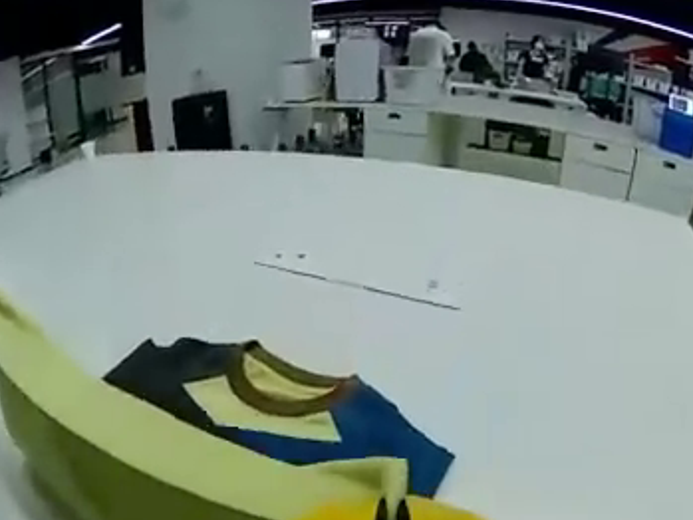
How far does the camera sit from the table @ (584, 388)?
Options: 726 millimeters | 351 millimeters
351 millimeters

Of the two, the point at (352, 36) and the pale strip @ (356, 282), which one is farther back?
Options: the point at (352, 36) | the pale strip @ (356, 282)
the point at (352, 36)

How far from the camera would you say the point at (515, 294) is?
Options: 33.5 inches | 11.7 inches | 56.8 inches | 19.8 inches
19.8 inches

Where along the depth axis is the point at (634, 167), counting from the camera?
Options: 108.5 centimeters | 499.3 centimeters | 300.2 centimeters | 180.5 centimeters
180.5 centimeters

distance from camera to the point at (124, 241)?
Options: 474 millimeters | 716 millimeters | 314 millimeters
716 millimeters

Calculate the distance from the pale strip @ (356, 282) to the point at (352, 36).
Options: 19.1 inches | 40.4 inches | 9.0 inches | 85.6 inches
85.6 inches

